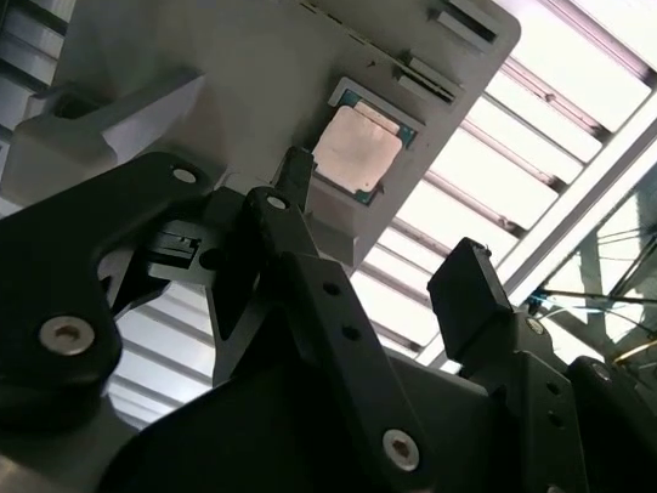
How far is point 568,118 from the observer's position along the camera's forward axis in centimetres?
28.6

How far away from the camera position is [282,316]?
91mm

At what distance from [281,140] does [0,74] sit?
169 mm

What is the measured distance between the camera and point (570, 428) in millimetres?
83

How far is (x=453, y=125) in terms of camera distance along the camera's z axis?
28.3 centimetres

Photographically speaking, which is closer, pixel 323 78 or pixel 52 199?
pixel 52 199

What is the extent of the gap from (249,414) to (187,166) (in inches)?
2.59

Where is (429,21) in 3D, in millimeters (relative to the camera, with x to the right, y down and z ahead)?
(55, -123, 257)

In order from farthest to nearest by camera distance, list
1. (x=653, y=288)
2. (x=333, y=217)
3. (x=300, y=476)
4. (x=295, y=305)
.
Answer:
1. (x=653, y=288)
2. (x=333, y=217)
3. (x=295, y=305)
4. (x=300, y=476)

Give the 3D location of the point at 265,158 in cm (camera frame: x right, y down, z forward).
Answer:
(-3.9, -5.4, 29.9)

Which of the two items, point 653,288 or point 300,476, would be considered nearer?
point 300,476

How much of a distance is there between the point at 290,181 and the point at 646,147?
26.3 centimetres

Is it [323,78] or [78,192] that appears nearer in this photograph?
[78,192]

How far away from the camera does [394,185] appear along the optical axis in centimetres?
30.2

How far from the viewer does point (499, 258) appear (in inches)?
13.09

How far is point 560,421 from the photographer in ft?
0.274

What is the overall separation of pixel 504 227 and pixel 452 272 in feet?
0.633

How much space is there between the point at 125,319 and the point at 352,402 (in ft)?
1.132

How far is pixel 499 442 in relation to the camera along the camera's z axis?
82 mm

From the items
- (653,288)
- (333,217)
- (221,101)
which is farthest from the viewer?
(653,288)

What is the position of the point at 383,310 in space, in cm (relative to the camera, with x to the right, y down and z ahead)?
(4.1, 4.7, 35.7)

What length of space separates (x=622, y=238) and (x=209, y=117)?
1.259 m

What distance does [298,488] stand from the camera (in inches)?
2.50
